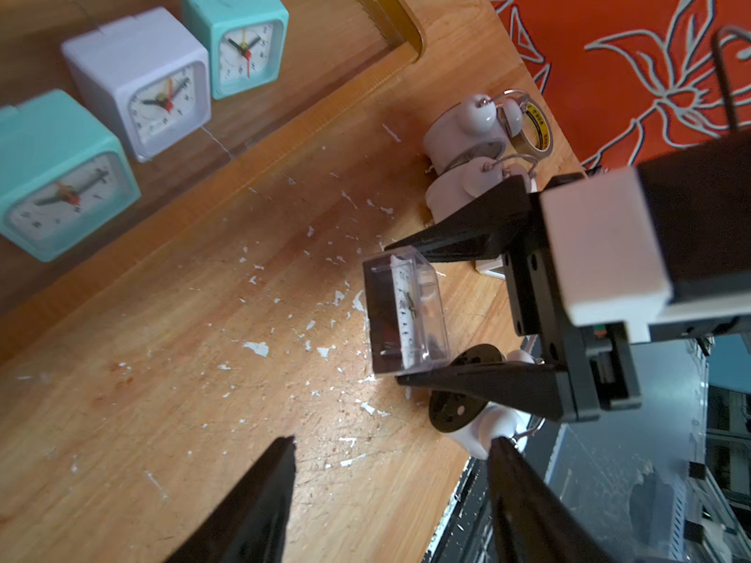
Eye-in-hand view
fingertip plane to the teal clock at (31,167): 7.6 cm
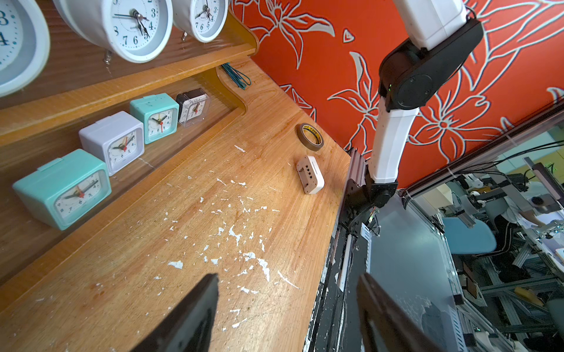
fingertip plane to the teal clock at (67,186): 10.3 cm
